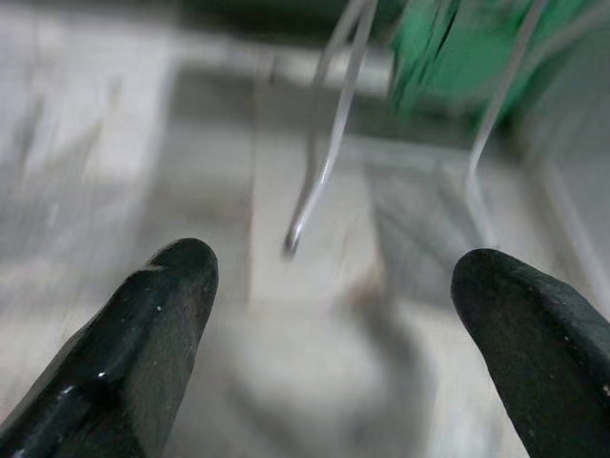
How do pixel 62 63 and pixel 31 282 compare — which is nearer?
pixel 31 282

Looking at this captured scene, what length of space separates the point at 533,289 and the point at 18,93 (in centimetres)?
115.2

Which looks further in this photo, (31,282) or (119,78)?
(119,78)

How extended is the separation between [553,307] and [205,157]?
0.911 m

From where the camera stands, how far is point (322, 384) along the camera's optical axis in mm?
727

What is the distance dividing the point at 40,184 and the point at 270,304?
1.792 feet

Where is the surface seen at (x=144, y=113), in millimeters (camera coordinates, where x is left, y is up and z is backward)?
(409, 286, -946)

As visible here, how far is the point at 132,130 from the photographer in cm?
91.2

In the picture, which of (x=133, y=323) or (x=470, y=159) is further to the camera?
(x=470, y=159)

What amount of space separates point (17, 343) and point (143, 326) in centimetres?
77.0

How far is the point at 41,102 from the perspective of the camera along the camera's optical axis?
0.902 meters

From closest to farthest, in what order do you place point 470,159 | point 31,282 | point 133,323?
1. point 133,323
2. point 31,282
3. point 470,159

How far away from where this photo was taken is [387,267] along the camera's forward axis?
0.865 meters

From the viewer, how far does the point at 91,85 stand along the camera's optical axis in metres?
0.956

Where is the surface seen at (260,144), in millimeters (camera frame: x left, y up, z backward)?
(125, 212, -967)

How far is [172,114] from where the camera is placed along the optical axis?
96.0 centimetres

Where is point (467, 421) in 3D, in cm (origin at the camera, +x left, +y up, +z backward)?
(-30.1, -36.8, -74.2)

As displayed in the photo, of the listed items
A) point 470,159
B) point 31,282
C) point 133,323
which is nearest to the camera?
point 133,323

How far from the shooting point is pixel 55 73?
37.49 inches

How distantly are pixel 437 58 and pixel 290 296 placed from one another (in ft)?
2.392

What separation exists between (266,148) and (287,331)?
0.456m

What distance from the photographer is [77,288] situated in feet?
2.356

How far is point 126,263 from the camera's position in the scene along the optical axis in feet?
2.495
